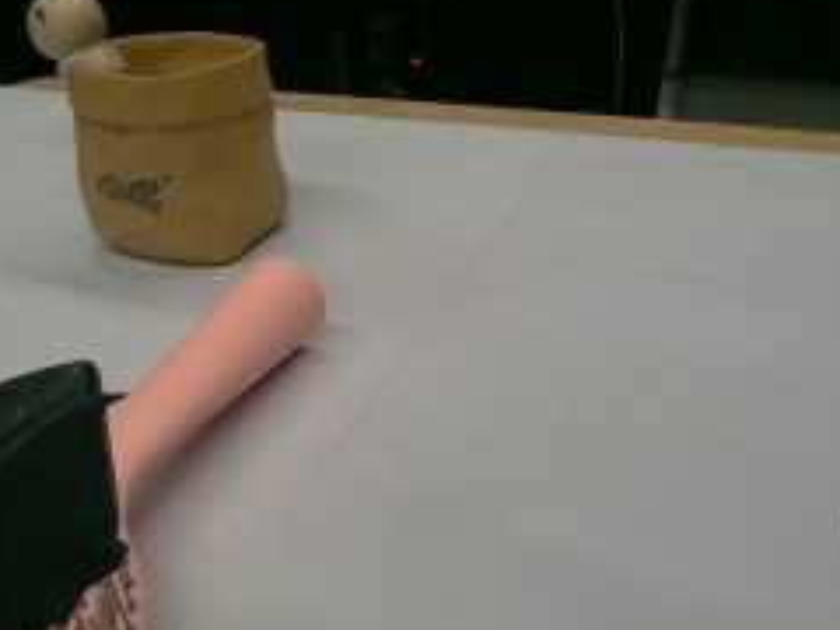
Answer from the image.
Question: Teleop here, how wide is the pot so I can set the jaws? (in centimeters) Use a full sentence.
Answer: The breadth of the pot is about 8 cm.

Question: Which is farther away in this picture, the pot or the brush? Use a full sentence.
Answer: Between the pot and the brush, the more distant from the lens is the pot.

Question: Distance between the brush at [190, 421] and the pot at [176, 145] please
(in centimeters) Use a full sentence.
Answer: A string stretched from the brush to the pot would measure 12 cm.

